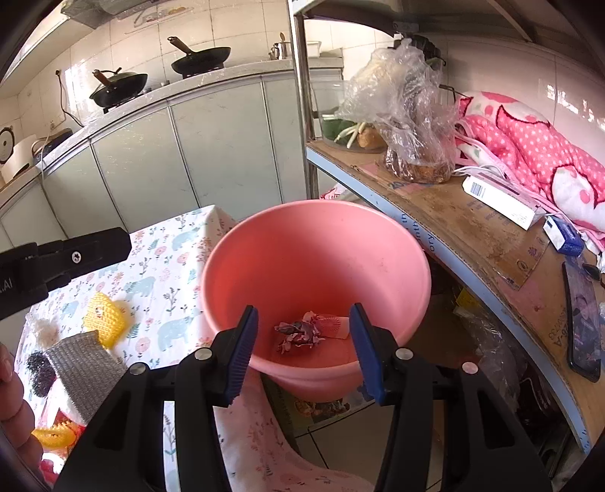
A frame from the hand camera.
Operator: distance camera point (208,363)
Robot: 0.069 m
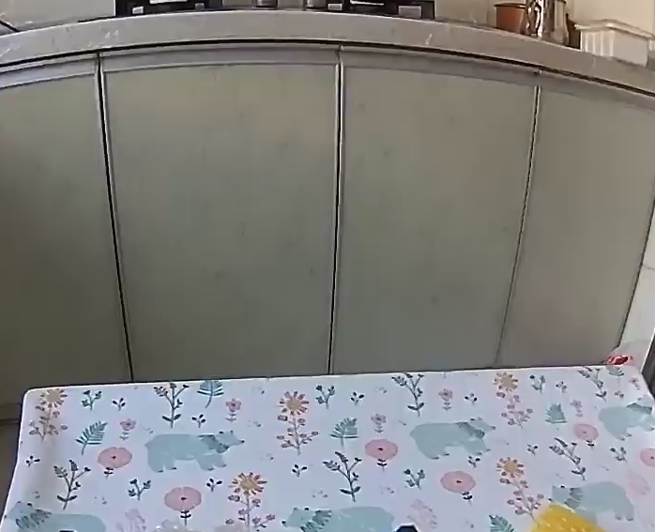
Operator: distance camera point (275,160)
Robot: 0.997 m
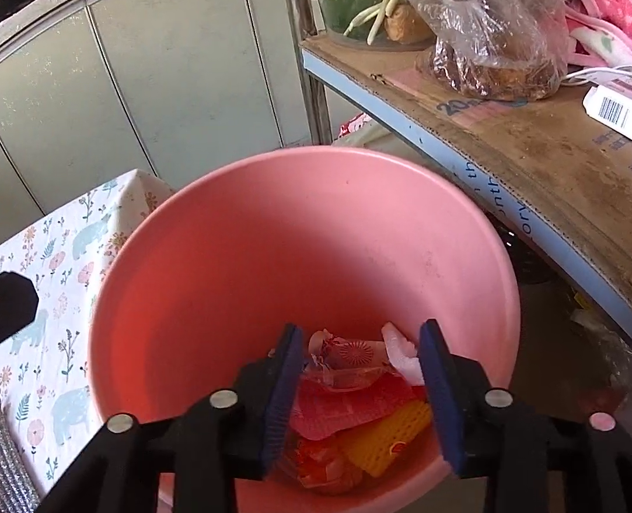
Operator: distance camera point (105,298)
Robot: 0.185 m
